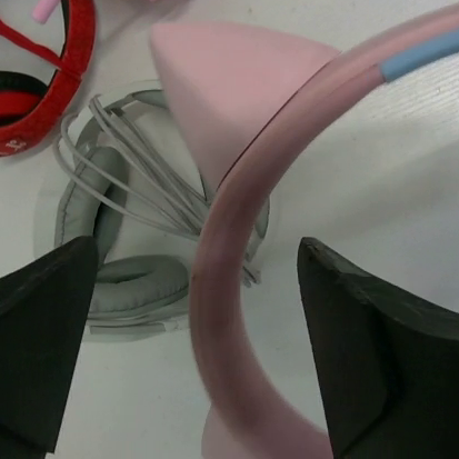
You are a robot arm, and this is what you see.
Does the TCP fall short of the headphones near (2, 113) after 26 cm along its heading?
No
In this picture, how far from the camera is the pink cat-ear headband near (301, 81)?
The camera is 10.0 cm from the pink cat-ear headband near (301, 81).
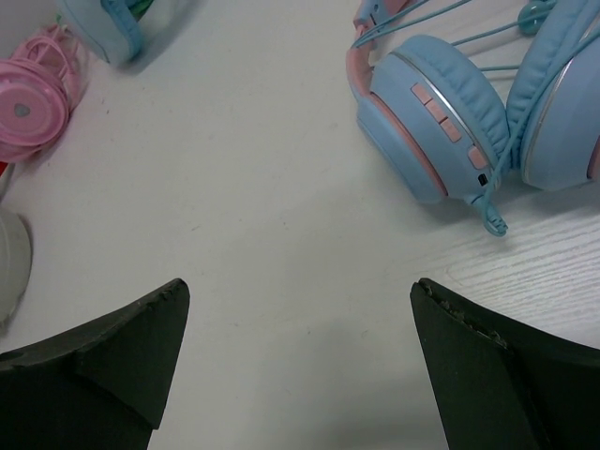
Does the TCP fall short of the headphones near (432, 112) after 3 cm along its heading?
Yes
